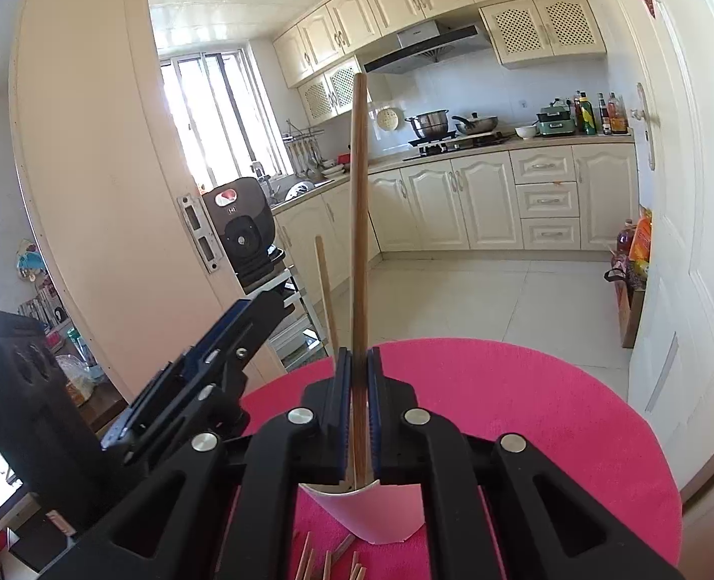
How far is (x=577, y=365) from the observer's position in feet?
3.37

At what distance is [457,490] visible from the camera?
0.05m

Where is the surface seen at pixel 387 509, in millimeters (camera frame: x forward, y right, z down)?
(162, 19, 142)

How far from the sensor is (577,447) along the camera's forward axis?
199mm

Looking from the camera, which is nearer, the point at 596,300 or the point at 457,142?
the point at 596,300

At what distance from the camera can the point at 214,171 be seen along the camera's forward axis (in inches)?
86.63

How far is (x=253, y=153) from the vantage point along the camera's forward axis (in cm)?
239.8

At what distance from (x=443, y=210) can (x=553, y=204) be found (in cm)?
78.9

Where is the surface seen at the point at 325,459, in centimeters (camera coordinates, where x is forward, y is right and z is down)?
(6.9, -0.8, 4.3)

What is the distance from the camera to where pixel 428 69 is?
6.301 feet

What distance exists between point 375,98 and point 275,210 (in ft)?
4.34

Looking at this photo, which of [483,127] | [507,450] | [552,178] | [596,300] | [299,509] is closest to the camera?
[507,450]

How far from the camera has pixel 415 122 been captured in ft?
6.65

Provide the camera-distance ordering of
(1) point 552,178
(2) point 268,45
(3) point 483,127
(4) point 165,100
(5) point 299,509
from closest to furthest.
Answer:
1. (5) point 299,509
2. (4) point 165,100
3. (1) point 552,178
4. (3) point 483,127
5. (2) point 268,45

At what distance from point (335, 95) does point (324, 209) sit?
114.0 cm

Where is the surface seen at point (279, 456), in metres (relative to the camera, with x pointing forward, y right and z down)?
(0.064, -0.018, 0.040)

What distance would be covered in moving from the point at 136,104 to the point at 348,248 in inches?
78.91

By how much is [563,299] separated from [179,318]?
169.2cm

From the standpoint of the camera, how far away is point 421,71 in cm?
196.7

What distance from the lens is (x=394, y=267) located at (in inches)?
97.13

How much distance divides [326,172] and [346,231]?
758 mm

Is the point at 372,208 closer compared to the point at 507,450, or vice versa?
the point at 507,450
